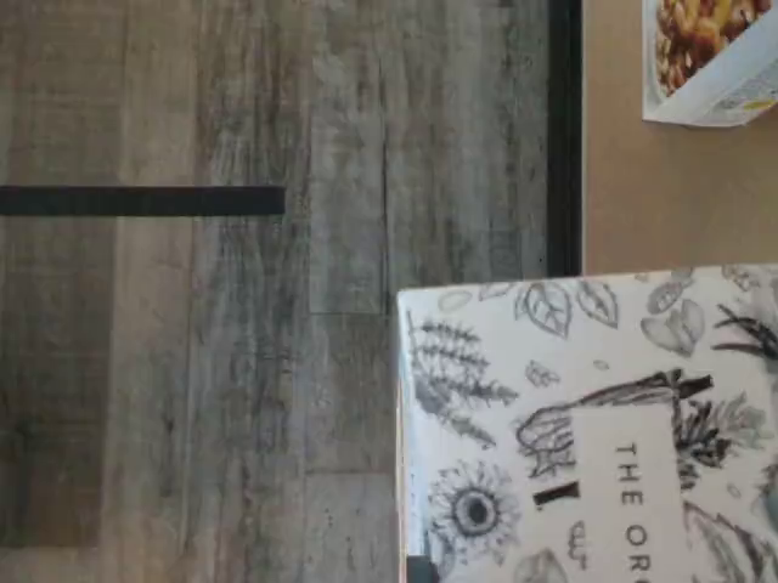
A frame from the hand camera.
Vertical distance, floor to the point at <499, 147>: 0.0in.
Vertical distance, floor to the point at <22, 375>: 0.0in.
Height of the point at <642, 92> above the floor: 2.9in.
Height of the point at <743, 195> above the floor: 3.0in.
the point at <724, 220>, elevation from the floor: 3.0in.
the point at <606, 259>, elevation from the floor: 2.8in.
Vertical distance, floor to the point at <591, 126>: 2.9in.
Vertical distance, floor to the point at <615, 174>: 2.9in.
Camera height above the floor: 17.9in.
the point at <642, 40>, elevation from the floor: 2.9in.
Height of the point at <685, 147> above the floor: 2.9in.
